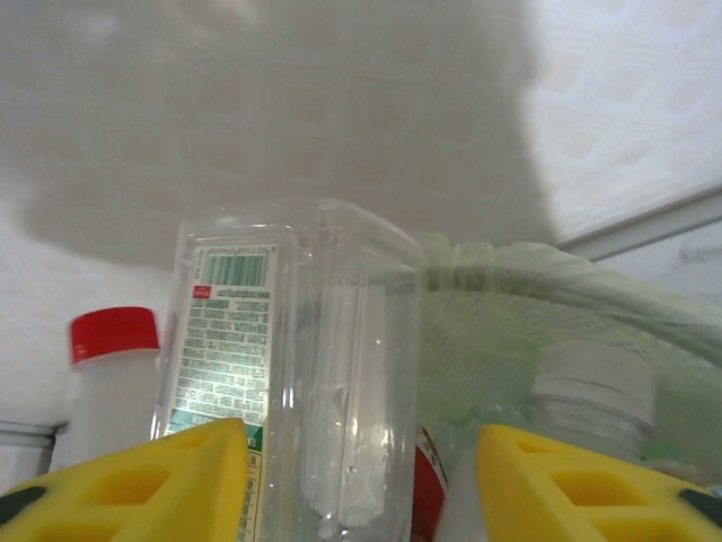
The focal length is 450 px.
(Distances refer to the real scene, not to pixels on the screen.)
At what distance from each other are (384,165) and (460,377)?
167 mm

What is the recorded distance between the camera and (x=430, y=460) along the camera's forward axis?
0.659ft

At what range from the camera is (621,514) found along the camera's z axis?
2.30 inches

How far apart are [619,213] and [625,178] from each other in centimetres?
5.1

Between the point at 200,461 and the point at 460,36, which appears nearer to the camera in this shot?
the point at 200,461

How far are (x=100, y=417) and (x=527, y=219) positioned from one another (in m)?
0.344

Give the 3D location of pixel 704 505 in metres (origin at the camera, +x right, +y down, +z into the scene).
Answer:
(0.047, 0.031, 0.060)

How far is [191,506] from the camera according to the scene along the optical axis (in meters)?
0.063

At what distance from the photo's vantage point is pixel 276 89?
0.242 meters

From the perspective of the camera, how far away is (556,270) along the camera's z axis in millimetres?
118

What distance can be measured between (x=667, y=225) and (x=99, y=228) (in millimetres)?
459

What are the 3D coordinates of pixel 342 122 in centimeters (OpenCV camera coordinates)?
(-1.1, -9.1, 26.6)

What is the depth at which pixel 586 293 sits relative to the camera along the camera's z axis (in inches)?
4.48

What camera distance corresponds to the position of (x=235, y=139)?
0.268 meters

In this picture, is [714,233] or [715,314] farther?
[714,233]

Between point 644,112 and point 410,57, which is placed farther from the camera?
point 644,112

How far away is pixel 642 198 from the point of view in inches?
14.73

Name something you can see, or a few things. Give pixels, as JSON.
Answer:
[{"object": "clear bottle", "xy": [326, 373]}]
